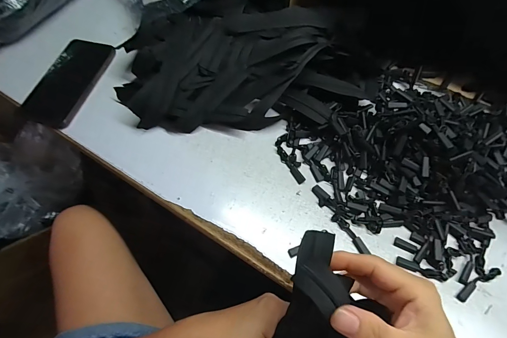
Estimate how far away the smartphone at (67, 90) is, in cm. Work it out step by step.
Opposite edges: (97, 42), (40, 124)
True size across the view: about 14.6 cm
Apparent size = sqrt((97 - 40)^2 + (124 - 42)^2) = 100 px
Focal length: about 300 px
Depth = focal length * true size / apparent size = 300 * 14.6 / 100 = 43.8 cm
